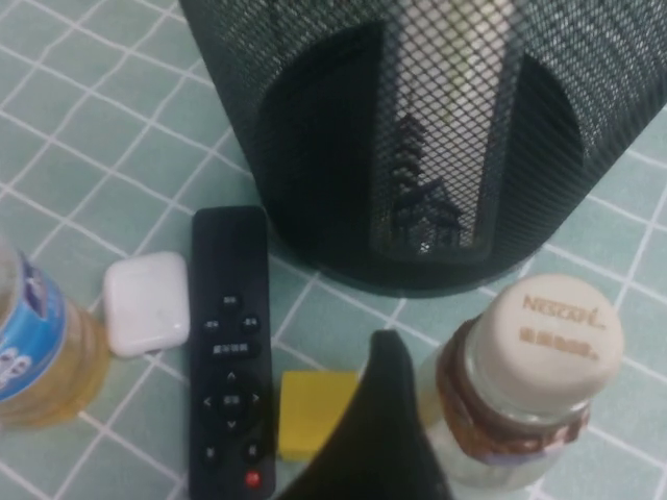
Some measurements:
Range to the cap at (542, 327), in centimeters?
15.6 centimeters, roughly.

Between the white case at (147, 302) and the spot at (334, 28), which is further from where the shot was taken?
The white case at (147, 302), I'd say.

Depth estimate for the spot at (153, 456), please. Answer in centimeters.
31.5 centimeters or so.

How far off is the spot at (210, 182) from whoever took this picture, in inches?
Approximately 15.0 inches.

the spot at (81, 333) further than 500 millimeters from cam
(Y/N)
N

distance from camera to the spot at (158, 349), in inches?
About 13.2 inches.

